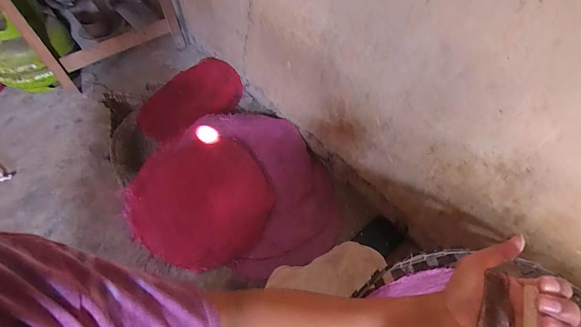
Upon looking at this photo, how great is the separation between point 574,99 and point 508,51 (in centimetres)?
9.0

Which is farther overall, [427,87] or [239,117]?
[239,117]

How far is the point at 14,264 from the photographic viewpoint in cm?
17.5

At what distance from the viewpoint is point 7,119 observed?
1.09 metres

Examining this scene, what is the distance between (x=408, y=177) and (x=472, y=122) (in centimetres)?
20.1

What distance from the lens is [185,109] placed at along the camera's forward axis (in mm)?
1218

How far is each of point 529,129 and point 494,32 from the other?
13.5 centimetres

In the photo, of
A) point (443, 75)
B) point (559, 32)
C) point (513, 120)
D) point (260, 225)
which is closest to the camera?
point (559, 32)

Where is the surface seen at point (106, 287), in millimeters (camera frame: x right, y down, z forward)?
(-128, 87, 216)

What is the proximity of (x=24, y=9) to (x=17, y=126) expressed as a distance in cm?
38.3

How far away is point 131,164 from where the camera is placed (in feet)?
3.00

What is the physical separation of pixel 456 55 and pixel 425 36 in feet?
0.17

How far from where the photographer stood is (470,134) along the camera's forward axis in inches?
18.95

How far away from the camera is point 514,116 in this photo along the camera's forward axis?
1.355 ft

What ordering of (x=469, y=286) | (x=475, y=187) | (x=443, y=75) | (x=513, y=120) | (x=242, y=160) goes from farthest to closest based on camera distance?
(x=242, y=160)
(x=475, y=187)
(x=443, y=75)
(x=513, y=120)
(x=469, y=286)

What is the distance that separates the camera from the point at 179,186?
88.3 centimetres

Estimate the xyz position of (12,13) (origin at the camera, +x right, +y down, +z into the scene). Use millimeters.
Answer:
(-848, -456, 942)

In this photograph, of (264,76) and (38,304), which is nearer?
(38,304)

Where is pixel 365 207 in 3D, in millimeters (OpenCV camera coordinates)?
(189, 111, 777)

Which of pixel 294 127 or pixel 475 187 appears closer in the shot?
pixel 475 187

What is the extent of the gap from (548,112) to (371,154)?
13.89 inches

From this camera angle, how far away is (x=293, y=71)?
80.5 centimetres

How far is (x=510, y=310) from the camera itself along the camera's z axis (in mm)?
292
